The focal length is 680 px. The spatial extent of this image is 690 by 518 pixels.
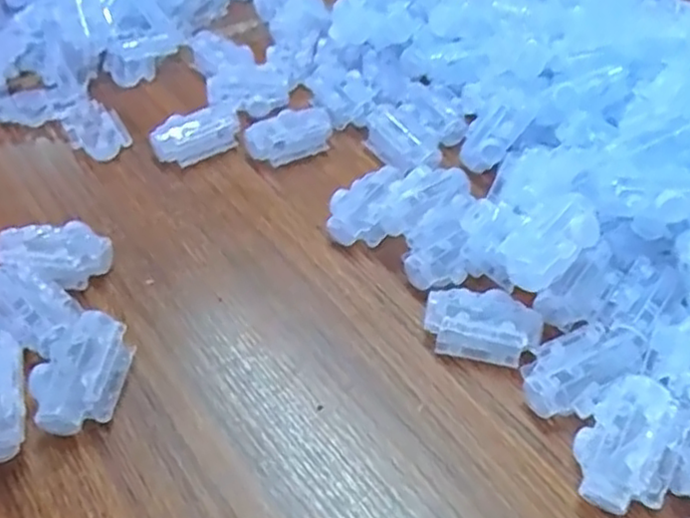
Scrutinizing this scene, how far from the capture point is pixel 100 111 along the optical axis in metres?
0.554

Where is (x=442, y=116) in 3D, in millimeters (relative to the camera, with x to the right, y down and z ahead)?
(78, -114, 539)

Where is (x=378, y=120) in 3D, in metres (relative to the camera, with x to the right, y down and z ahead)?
(0.028, -0.113, 0.551)

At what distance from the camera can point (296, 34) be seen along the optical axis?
629mm

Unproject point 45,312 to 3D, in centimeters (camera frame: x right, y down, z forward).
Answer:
(-17.6, 3.1, 39.7)

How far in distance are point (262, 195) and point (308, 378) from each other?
0.165 m

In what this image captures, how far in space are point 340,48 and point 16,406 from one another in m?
0.402

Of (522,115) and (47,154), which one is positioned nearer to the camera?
(522,115)

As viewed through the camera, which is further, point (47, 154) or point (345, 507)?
point (47, 154)

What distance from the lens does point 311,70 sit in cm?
59.2

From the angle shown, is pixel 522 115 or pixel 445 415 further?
pixel 522 115

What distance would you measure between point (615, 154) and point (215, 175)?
29.4cm

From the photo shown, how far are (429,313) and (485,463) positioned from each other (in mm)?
94

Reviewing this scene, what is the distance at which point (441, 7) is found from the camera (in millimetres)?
598

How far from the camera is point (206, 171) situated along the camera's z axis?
0.535m

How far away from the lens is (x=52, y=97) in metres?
0.555

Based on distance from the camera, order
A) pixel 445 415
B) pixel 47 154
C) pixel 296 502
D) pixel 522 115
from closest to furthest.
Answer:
pixel 296 502
pixel 445 415
pixel 522 115
pixel 47 154

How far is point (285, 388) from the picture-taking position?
397 mm

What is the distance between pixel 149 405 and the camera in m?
0.391

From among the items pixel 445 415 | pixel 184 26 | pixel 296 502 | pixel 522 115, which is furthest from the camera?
pixel 184 26

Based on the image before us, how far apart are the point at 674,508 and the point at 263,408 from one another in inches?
8.88

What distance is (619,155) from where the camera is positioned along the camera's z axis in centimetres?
44.9

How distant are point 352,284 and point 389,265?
3.2cm
